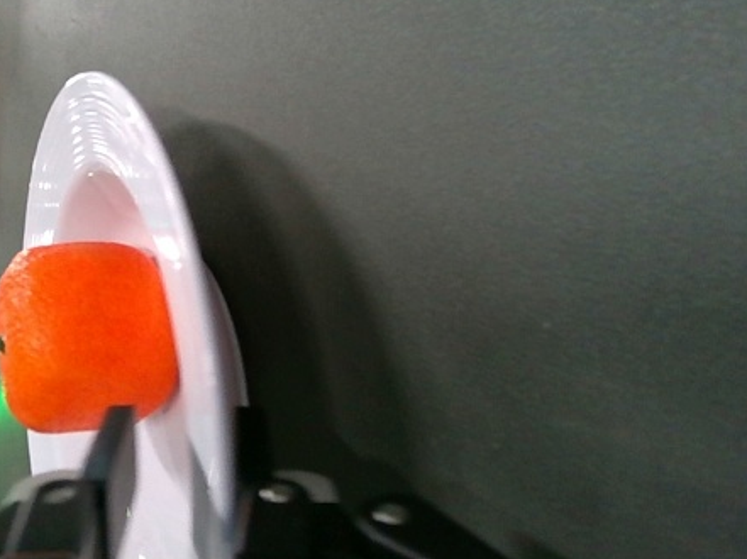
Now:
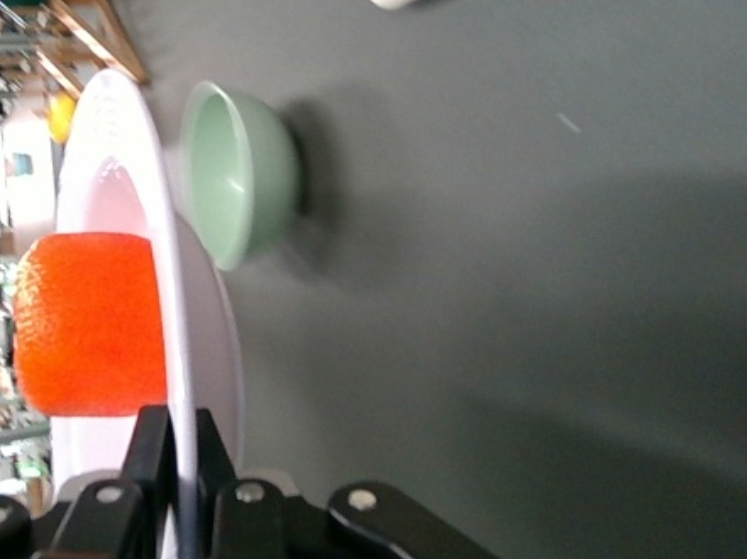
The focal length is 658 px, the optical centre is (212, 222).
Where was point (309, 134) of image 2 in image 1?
out of view
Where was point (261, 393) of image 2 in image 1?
[4, 82]
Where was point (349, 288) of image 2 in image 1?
out of view
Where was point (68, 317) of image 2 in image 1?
moved
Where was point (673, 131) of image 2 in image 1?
out of view
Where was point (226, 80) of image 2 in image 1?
out of view
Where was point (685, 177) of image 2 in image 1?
out of view
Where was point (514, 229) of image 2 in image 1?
out of view
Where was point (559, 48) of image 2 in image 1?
out of view
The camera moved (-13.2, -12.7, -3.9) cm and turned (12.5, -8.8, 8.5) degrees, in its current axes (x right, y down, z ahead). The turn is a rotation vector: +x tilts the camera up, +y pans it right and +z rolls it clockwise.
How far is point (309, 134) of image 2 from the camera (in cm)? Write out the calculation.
Match in image 1: out of view, so can't triangulate
Depth ≈ 46.6 cm
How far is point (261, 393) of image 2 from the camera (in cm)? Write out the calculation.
Match in image 1: (4, 82)
Lens distortion: small
Corrected for the turn = (4, 82) rotated by (-12.5, 8.8, -8.5) degrees = (107, 253)
Parallax in x = 107 − 261 = -154 px
Pixels from centre = 107 − 212 = -105 px
Depth = (focal length × move right − pixels from centre × move ahead) / parallax = (658 × (-13.2) − (-105) × (-3.9)) / (-154) = (-8685.6 − 409.5) / (-154) = -9095.1 / (-154) = 59.1 cm
